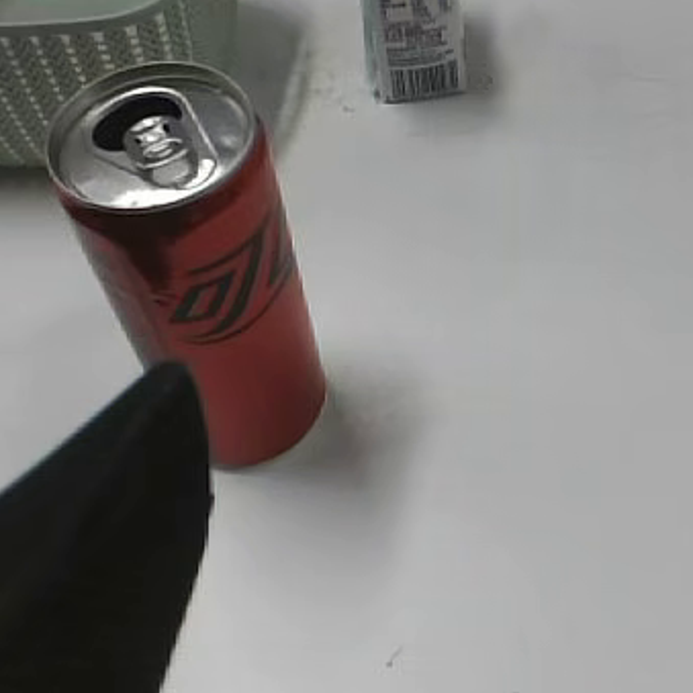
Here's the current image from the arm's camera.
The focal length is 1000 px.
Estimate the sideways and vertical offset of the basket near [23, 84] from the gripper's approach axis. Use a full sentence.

The in-plane displacement from the gripper axis to the basket near [23, 84] amounts to 164 mm left and 36 mm down.

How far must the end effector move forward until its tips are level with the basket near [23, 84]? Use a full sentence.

Moving straight along its axis, the tool tip reaches the level of the basket near [23, 84] after 281 mm.

